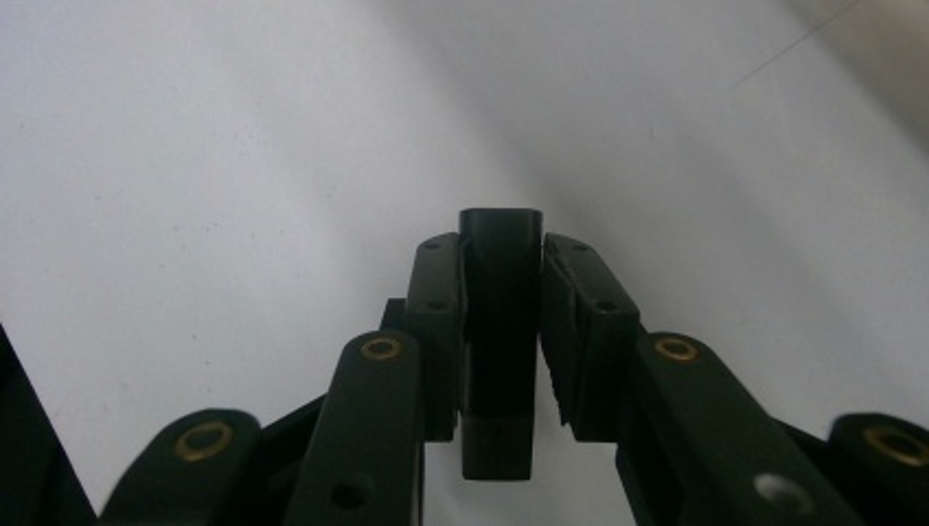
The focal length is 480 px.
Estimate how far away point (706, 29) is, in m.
0.148
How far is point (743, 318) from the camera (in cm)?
13.0
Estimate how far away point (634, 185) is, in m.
0.138
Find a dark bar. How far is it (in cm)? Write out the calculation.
Position in the image: (500, 233)
Edges: (500, 211), (500, 478)
Size in pixels = 478 - 211 = 267 px
Physical size ~ 5.5 cm
Distance from the camera = focal length * physical size / size in pixels = 480 * 5.5 / 267 = 9.9 cm
